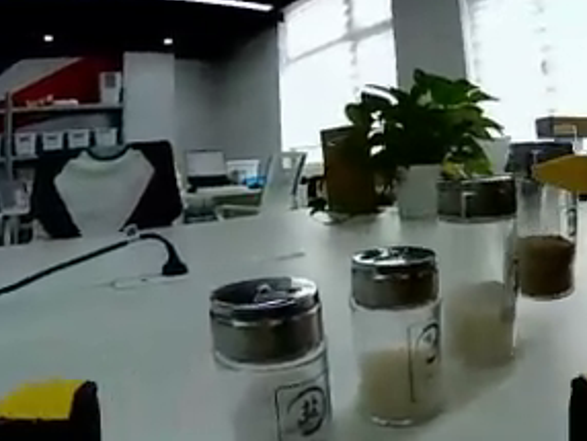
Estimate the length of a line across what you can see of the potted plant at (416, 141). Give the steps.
True size ≈ 30.3 cm
Edges: (372, 165), (481, 108)
Size in pixels = √((481 − 372)² + (165 − 108)²) = 123 px
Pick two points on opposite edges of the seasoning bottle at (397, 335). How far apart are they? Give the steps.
True size ≈ 4.3 cm
Edges: (353, 338), (439, 334)
Size in pixels = √((439 − 353)² + (338 − 334)²) = 86 px
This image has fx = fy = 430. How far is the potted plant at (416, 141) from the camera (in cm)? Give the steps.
Depth = focal length × true size ÷ size in pixels = 430 × 30.3 ÷ 123 = 105.9 cm
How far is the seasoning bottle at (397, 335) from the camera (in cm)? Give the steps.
Depth = focal length × true size ÷ size in pixels = 430 × 4.3 ÷ 86 = 21.5 cm
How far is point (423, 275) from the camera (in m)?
0.20
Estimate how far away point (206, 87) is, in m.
5.34
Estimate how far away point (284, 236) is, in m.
0.88
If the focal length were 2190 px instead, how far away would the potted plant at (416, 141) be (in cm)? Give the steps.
Depth = focal length × true size ÷ size in pixels = 2190 × 30.3 ÷ 123 = 539.5 cm
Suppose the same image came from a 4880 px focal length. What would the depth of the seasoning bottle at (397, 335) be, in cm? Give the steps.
Depth = focal length × true size ÷ size in pixels = 4880 × 4.3 ÷ 86 = 244.0 cm
